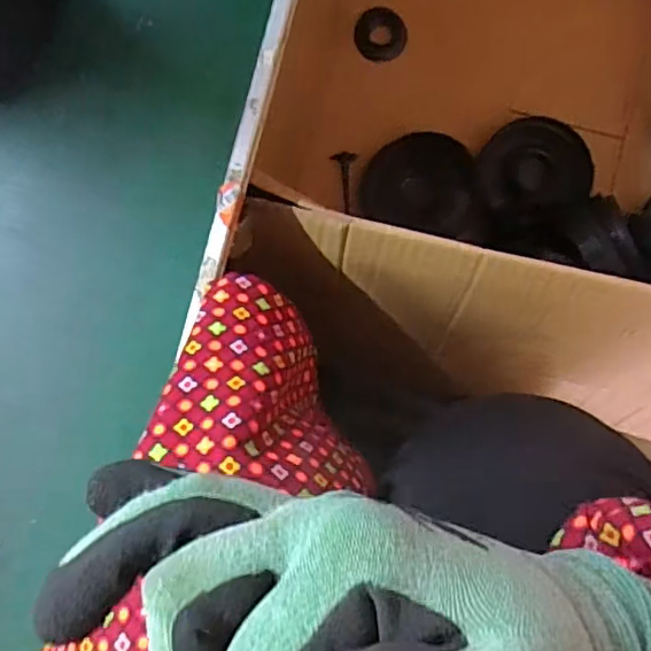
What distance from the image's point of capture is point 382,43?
0.760m

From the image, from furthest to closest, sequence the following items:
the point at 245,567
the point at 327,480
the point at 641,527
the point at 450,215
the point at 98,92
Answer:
the point at 450,215, the point at 98,92, the point at 327,480, the point at 641,527, the point at 245,567

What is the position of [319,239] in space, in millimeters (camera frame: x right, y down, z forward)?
(-4, -55, 415)

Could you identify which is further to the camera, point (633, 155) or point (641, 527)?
point (633, 155)

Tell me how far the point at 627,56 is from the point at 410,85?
249 millimetres

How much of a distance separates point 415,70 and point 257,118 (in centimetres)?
45.8

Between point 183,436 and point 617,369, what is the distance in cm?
33.8

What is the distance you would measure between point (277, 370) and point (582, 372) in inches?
10.93

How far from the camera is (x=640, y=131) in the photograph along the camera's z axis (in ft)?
2.479

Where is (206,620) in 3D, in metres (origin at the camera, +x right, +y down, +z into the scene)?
(-0.029, 0.071, 0.158)

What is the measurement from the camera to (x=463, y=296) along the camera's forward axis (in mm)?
436

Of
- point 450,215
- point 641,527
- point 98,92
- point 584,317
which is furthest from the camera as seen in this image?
point 450,215

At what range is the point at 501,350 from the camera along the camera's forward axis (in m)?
0.494

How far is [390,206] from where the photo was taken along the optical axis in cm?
73.6

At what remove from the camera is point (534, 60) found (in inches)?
30.08

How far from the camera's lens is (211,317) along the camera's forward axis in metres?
0.335

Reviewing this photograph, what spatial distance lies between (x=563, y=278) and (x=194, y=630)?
0.317 metres

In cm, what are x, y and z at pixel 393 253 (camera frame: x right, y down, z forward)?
(4.3, -4.6, 41.1)

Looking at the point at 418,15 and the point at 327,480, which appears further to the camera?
the point at 418,15

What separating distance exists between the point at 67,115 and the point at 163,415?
19.6cm

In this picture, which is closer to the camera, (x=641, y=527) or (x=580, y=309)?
(x=641, y=527)

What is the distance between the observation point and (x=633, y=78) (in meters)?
0.751

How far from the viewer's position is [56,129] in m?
0.380
